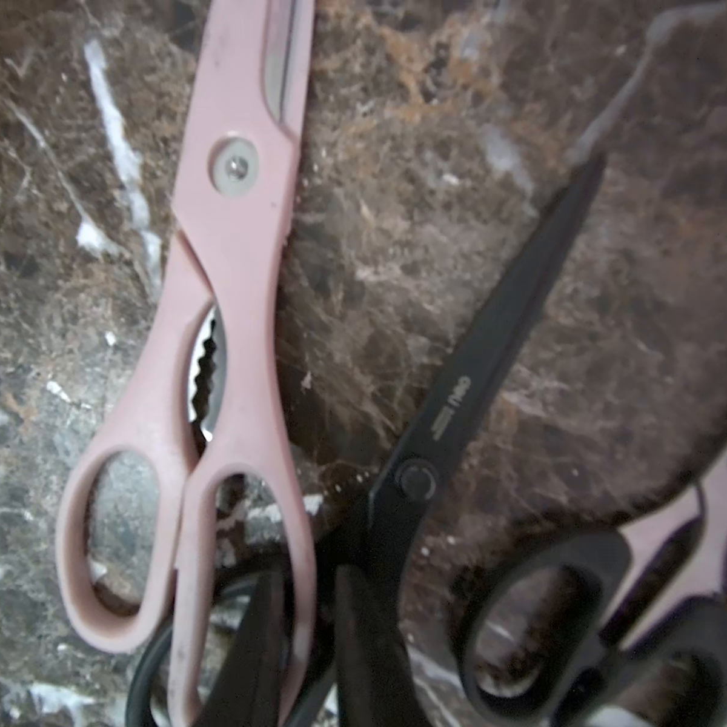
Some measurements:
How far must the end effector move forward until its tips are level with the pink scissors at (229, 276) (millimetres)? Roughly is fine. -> 27 mm
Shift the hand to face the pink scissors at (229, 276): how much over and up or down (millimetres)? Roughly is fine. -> Left by 17 mm, up by 63 mm
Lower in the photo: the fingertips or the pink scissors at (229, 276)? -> The fingertips
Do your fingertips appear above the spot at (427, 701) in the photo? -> Yes
